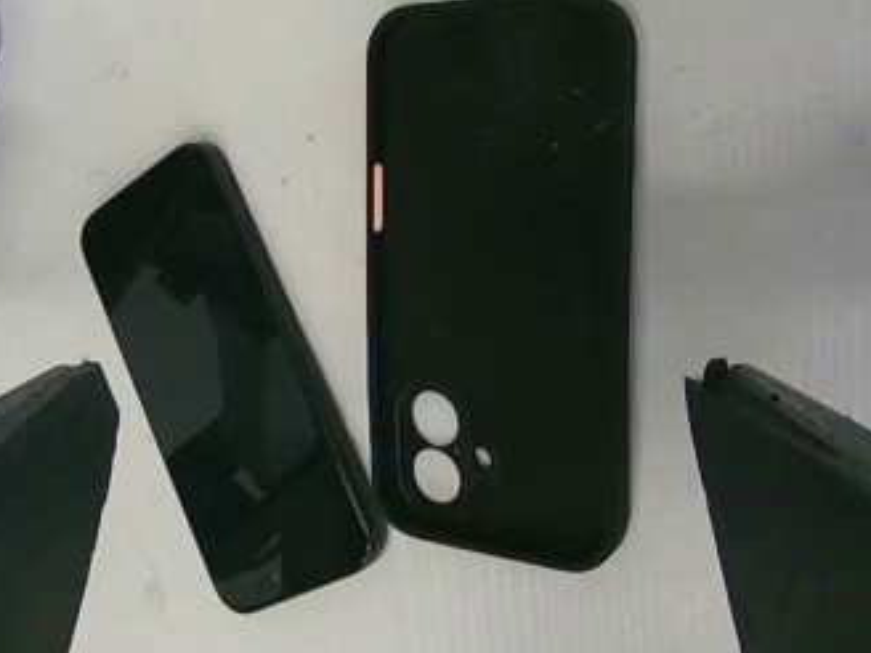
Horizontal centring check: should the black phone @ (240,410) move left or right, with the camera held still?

right

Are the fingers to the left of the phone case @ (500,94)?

yes

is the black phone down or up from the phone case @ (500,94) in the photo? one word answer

down

